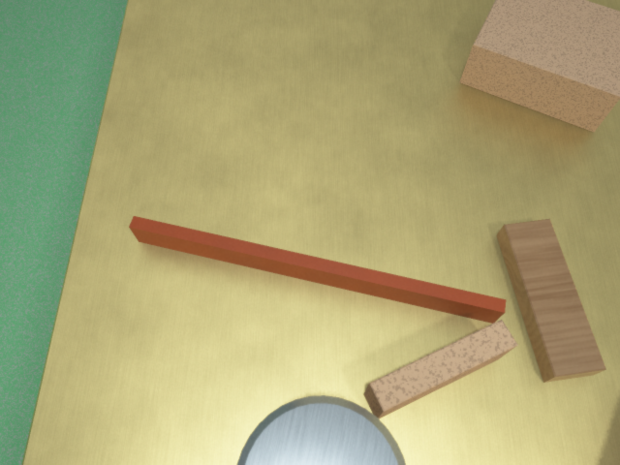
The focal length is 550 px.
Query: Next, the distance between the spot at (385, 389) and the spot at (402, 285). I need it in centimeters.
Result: 7.3
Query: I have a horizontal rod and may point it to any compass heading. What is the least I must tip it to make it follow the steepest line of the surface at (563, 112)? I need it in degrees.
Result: 90
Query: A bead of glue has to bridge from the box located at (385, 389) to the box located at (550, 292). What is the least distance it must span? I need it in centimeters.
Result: 2.5
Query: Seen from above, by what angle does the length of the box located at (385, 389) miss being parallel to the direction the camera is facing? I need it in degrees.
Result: 65
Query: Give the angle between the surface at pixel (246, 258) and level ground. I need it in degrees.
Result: 89
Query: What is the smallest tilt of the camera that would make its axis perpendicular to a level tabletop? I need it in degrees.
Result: 26
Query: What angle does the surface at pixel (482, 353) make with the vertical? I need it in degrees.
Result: 90
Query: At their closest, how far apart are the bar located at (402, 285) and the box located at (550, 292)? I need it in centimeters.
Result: 1.7
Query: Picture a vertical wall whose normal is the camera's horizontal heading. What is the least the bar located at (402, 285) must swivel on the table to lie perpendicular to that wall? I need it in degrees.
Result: 76
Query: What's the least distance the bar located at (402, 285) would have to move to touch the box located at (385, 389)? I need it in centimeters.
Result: 1.0
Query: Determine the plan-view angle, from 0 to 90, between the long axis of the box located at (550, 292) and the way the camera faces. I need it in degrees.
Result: 8
